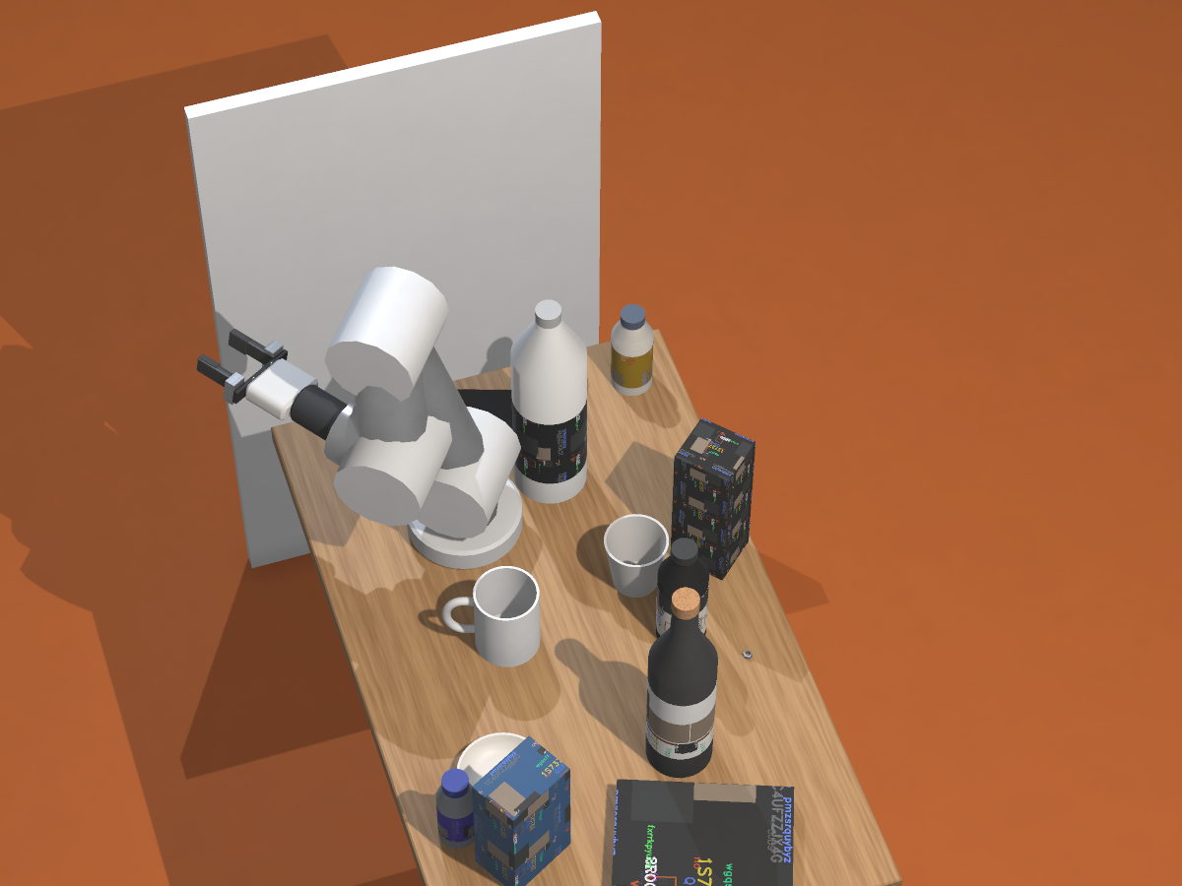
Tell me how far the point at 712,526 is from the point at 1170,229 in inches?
60.76

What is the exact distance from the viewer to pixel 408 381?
3537 mm

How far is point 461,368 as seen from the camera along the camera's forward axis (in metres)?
4.380

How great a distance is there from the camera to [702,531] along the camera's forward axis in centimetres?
371.8

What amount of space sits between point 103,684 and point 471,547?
2.991 feet

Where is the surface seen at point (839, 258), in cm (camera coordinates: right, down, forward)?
(38.3, -28.4, 493.8)

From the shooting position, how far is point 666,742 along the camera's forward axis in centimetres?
355.7

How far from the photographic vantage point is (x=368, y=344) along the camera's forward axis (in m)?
3.509

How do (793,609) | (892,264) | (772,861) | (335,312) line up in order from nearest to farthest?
(772,861), (335,312), (793,609), (892,264)

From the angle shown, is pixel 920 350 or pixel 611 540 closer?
pixel 611 540

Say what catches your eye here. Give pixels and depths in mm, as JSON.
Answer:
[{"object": "box", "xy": [522, 814], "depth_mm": 3402}, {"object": "mug", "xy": [501, 615], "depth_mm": 3738}]

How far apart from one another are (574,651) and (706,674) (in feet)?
0.942

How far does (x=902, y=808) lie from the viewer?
14.259 feet

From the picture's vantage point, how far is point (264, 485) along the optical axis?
14.575 ft

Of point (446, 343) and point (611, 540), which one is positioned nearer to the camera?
point (611, 540)

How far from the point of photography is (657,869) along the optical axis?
11.506 ft

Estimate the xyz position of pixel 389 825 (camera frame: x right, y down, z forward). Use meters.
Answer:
(-0.272, 0.516, 4.328)

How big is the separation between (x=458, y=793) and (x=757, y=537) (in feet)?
4.038
